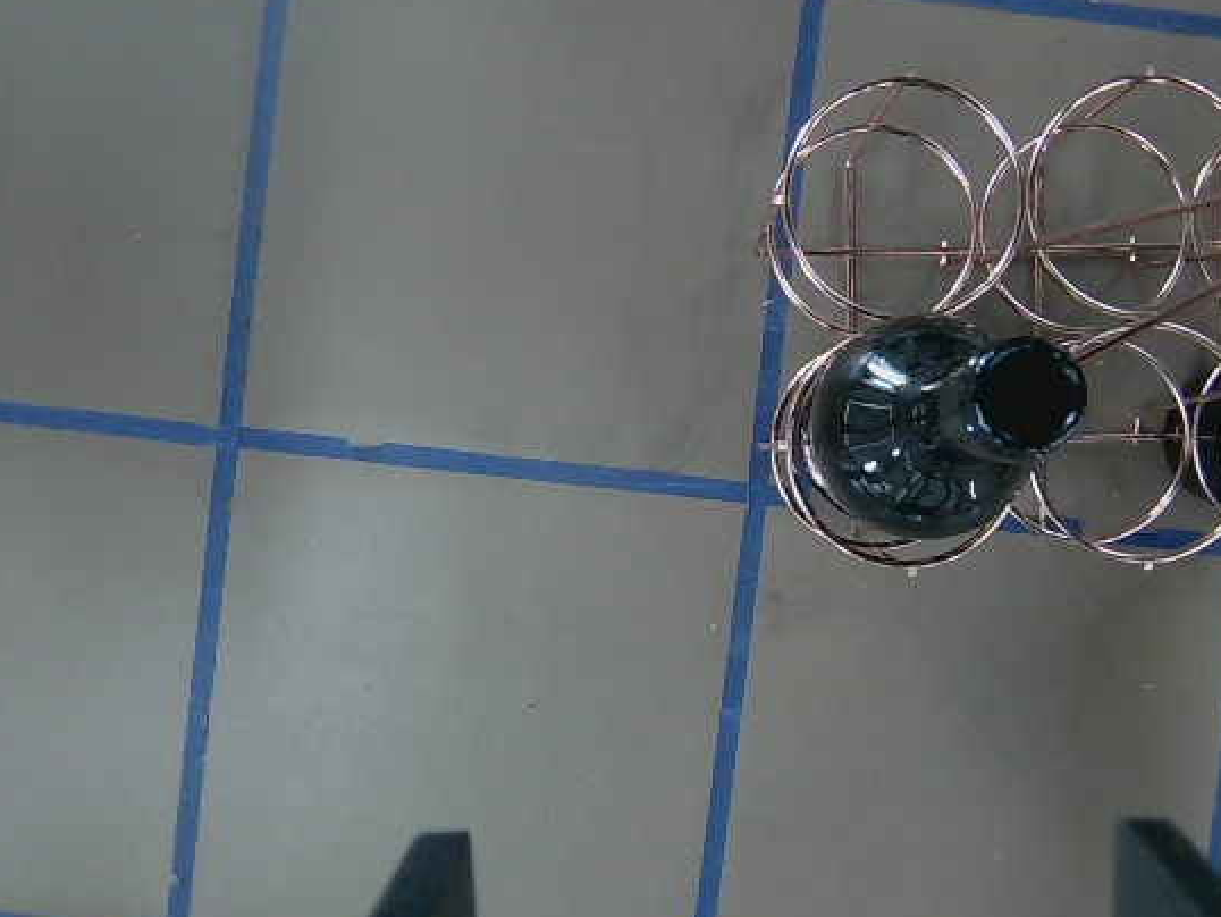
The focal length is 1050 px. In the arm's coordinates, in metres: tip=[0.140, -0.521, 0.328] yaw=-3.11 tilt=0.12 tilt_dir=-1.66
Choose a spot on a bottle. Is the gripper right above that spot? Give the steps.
Bottle: at (942, 414)
Where the gripper would land: (728, 604)
Error right in the picture: about 0.047 m
Error up in the picture: about 0.072 m
Picture right, in the arm's axes = (cos(yaw), sin(yaw)) = (cos(-3.11), sin(-3.11)) = (-1.000, -0.032)
Picture up, in the arm's axes = (-sin(yaw), cos(yaw)) = (0.032, -1.000)
Move = error right * picture right + error up * picture up = 0.047 * (-1.000, -0.032) + 0.072 * (0.032, -1.000) = (-0.045, -0.074) m
Target = tip + move = (0.140, -0.521) + (-0.045, -0.074) = (0.095, -0.595) m
Length of the move = sqrt((-0.045)^2 + (-0.074)^2) = 0.087 m
Lined up (within 0.02 m)? 0.087 >= 0.02, so no
